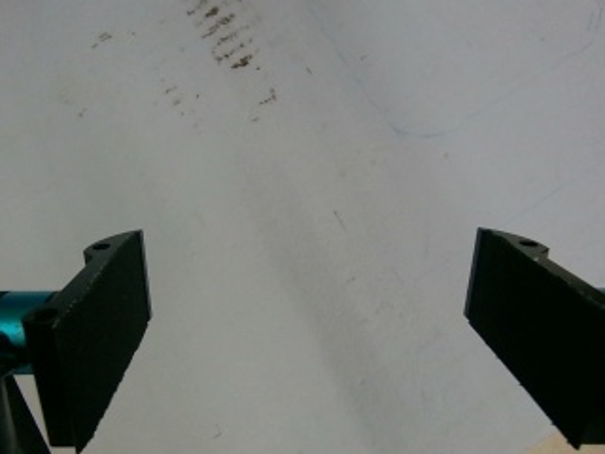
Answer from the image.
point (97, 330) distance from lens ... 73 millimeters
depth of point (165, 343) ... 260 millimeters
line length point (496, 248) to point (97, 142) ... 267 millimeters
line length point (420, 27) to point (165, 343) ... 281 millimeters
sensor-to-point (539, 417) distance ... 268 millimeters
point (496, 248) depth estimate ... 97 millimeters
